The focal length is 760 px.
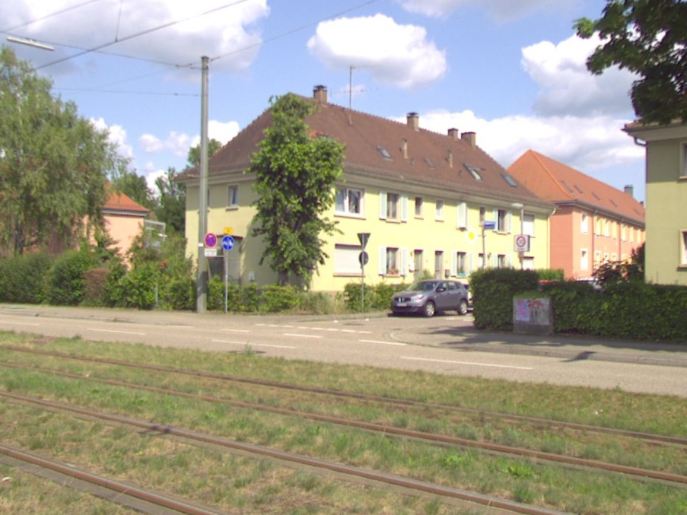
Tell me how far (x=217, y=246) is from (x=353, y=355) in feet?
58.4

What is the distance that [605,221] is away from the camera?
6680 cm

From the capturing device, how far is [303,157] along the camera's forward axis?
31056 mm

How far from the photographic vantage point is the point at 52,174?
45.8 metres

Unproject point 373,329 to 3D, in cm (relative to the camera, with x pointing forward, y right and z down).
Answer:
(2237, 90, 205)

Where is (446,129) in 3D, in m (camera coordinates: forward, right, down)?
(51.76, 7.07, -8.47)

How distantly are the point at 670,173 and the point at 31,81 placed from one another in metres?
38.9

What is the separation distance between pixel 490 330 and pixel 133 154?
1387 inches

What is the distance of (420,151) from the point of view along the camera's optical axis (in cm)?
4474

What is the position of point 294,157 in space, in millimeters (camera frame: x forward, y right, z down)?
(30862, -1973, -3936)

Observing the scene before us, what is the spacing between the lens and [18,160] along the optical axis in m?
45.8

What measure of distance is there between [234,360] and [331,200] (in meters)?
24.0

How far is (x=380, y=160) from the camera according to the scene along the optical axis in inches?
1566

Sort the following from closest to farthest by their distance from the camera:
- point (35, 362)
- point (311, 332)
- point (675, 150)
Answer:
point (35, 362) → point (311, 332) → point (675, 150)

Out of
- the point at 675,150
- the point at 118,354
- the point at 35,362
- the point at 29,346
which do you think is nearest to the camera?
the point at 35,362

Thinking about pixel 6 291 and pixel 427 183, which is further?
pixel 6 291

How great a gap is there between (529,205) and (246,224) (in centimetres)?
2248

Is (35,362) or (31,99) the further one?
(31,99)

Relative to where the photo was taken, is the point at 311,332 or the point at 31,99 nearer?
the point at 311,332

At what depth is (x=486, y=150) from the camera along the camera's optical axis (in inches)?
2099

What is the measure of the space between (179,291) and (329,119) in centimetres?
1240

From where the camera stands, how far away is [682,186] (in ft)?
80.6

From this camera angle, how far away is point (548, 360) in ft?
44.5
